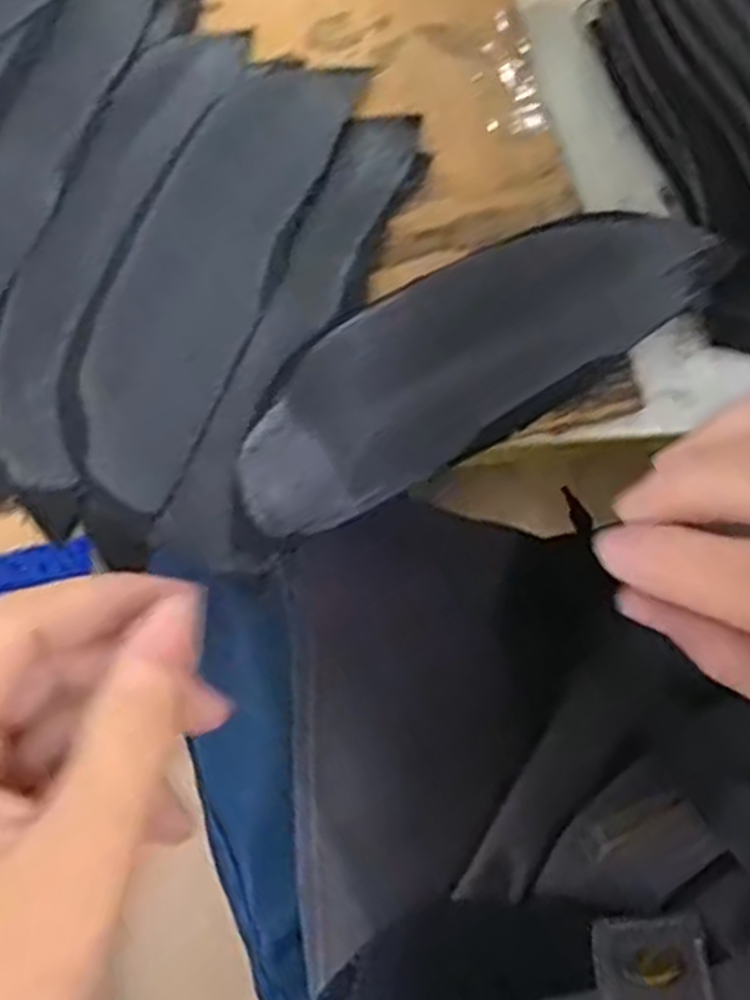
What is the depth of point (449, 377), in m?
0.248
